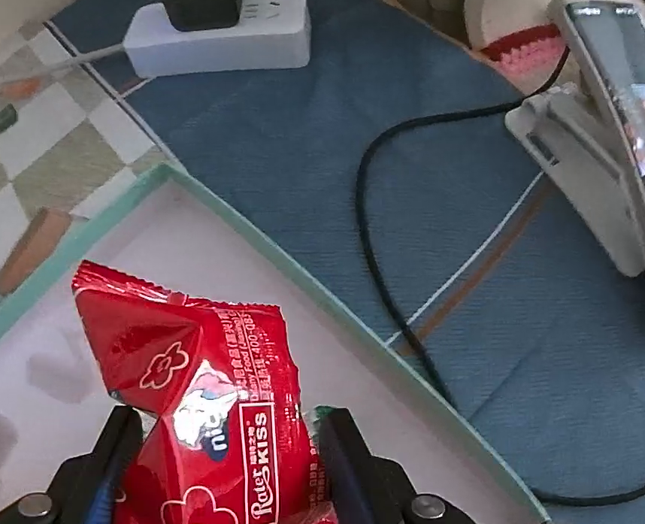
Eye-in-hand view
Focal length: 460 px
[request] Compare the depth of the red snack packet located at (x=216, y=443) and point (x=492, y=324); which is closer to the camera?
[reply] The red snack packet located at (x=216, y=443)
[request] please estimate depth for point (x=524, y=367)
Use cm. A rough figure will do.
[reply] 19 centimetres
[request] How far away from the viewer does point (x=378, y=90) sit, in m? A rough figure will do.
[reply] 0.26 metres
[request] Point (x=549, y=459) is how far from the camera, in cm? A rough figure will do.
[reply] 17 centimetres
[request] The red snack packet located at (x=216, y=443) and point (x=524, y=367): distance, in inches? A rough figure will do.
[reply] 6 inches
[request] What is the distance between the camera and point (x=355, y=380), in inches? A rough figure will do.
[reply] 7 inches
